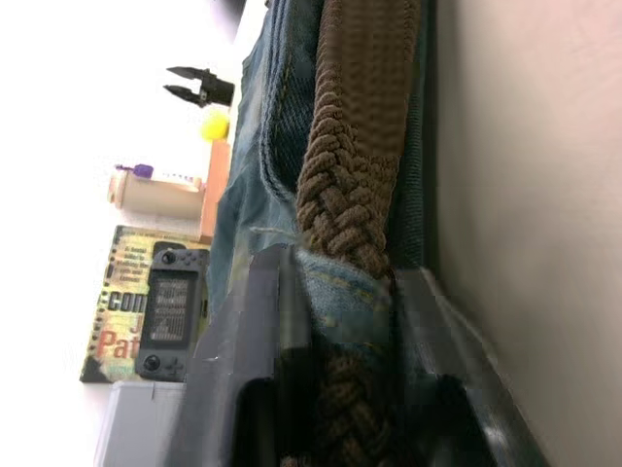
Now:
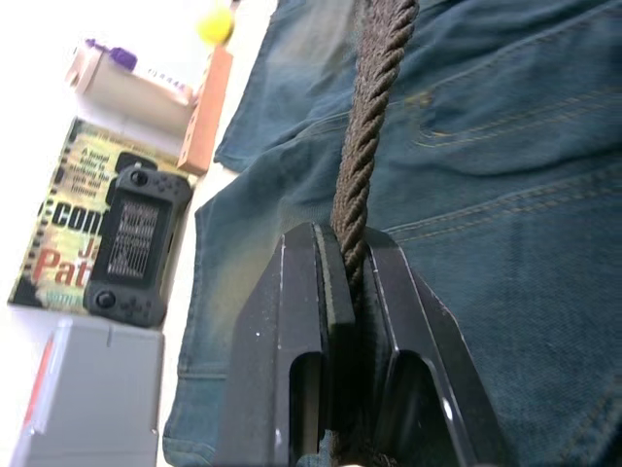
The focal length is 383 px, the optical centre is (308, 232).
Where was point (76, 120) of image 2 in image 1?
[118, 226]
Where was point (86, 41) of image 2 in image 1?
[116, 167]
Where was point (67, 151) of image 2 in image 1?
[114, 251]
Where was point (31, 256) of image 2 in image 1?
[94, 338]
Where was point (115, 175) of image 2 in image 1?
[152, 261]
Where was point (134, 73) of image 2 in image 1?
[152, 179]
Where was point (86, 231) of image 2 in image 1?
[134, 311]
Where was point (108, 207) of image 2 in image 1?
[149, 288]
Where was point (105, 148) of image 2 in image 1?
[142, 242]
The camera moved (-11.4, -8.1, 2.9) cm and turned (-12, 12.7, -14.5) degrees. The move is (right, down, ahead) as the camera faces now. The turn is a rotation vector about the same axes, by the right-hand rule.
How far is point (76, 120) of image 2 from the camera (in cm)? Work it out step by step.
Match in image 1: (118, 226)
Lens distortion: small
Corrected for the turn = (118, 226) rotated by (12, -12.7, 14.5) degrees = (7, 67)
Parallax in x = 7 - 76 = -69 px
Pixels from centre = 7 - 308 = -301 px
Depth = (focal length * move right - pixels from centre * move ahead) / parallax = (383 * (-11.4) - (-301) * 2.9) / (-69) = (-4366.2 - (-872.9)) / (-69) = -3493.3 / (-69) = 50.6 cm
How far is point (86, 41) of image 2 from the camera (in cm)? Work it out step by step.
Match in image 1: (116, 167)
Lens distortion: small
Corrected for the turn = (116, 167) rotated by (12, -12.7, 14.5) degrees = (13, -9)
Parallax in x = 13 - 86 = -73 px
Pixels from centre = 13 - 308 = -295 px
Depth = (focal length * move right - pixels from centre * move ahead) / parallax = (383 * (-11.4) - (-295) * 2.9) / (-73) = (-4366.2 - (-855.5)) / (-73) = -3510.7 / (-73) = 48.1 cm
